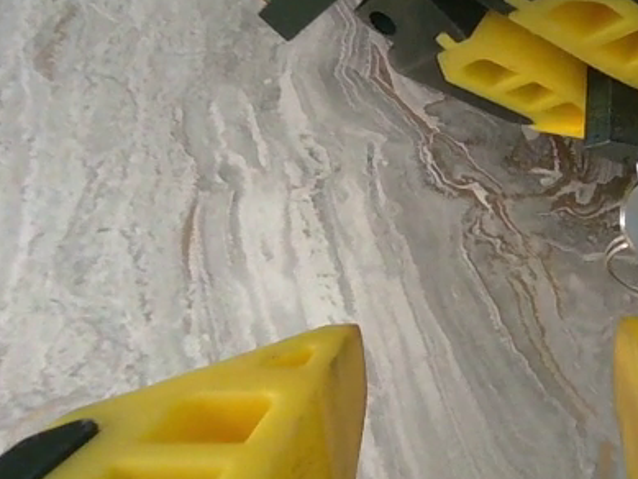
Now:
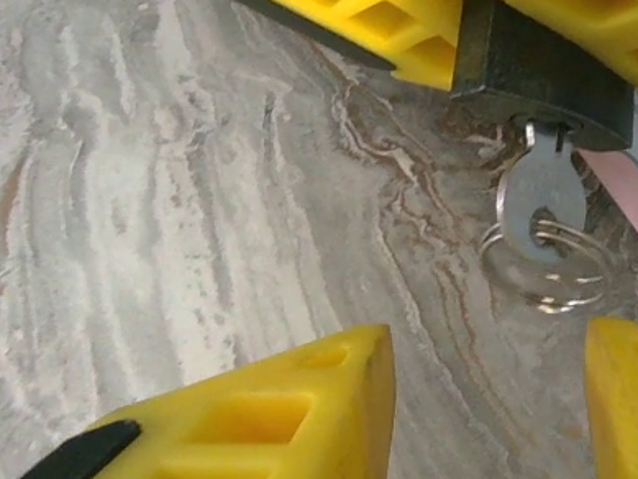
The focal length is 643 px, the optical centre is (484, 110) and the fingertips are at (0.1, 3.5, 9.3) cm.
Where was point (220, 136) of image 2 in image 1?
[335, 181]
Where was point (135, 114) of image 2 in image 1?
[270, 167]
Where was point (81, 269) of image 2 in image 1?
[243, 288]
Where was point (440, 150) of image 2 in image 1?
[508, 181]
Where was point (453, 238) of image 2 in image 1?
[523, 253]
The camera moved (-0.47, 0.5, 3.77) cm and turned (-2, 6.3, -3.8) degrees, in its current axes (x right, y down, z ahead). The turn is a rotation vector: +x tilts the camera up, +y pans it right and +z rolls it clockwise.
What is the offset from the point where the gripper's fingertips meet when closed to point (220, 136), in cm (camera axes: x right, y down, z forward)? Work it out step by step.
Same point in image 1: (335, 181)
Lens distortion: small
With the camera's turn undone = (335, 181) rotated by (2, -6.3, 3.8) degrees = (255, 148)
Parallax in x = 255 − 220 = 35 px
Pixels from centre = 255 − 484 = -229 px
Depth = (focal length × move right − pixels from centre × move ahead) ÷ parallax = (643 × (-0.47) − (-229) × 3.77) ÷ 35 = (-302.21 − (-863.33)) ÷ 35 = 561.12 ÷ 35 = 16.0 cm
Right of the camera = (x − centre x) × depth ÷ focal length = (220 − 484) × 16.0 ÷ 643 = -6.6 cm
Down from the camera = (y − centre y) × depth ÷ focal length = (136 − 110) × 16.0 ÷ 643 = 0.6 cm
From the fingertips = (right, down, depth) − fingertips = (-6.6, 0.6, 16.0) − (0.1, 3.5, 9.3) = (-6.7, -2.9, 6.7) cm
Would closing now pinch that exact spot? no
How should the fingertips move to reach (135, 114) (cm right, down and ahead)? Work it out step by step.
Same point in image 1: (270, 167)
Lens distortion: small
With the camera's turn undone = (270, 167) rotated by (2, -6.3, 3.8) degrees = (186, 129)
Parallax in x = 186 − 135 = 51 px
Pixels from centre = 186 − 484 = -298 px
Depth = (focal length × move right − pixels from centre × move ahead) ÷ parallax = (643 × (-0.47) − (-298) × 3.77) ÷ 51 = (-302.21 − (-1123.46)) ÷ 51 = 821.25 ÷ 51 = 16.1 cm
Right of the camera = (x − centre x) × depth ÷ focal length = (135 − 484) × 16.1 ÷ 643 = -8.7 cm
Down from the camera = (y − centre y) × depth ÷ focal length = (114 − 110) × 16.1 ÷ 643 = 0.1 cm
From the fingertips = (right, down, depth) − fingertips = (-8.7, 0.1, 16.1) − (0.1, 3.5, 9.3) = (-8.8, -3.4, 6.8) cm
Would closing now pinch that exact spot? no
